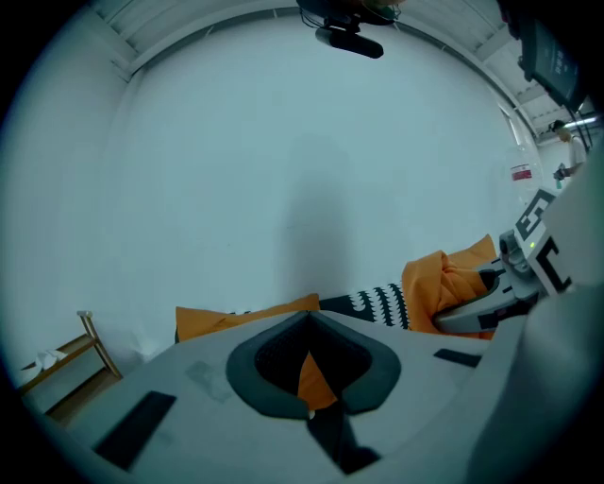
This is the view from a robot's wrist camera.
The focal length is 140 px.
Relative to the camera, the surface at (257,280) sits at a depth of 50.8 cm.
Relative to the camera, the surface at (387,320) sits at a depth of 41.9 cm.
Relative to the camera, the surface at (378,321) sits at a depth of 42.1 cm.
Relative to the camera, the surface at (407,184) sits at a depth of 49.8 cm.
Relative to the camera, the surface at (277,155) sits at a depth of 48.1 cm.
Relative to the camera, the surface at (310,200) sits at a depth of 49.8 cm.
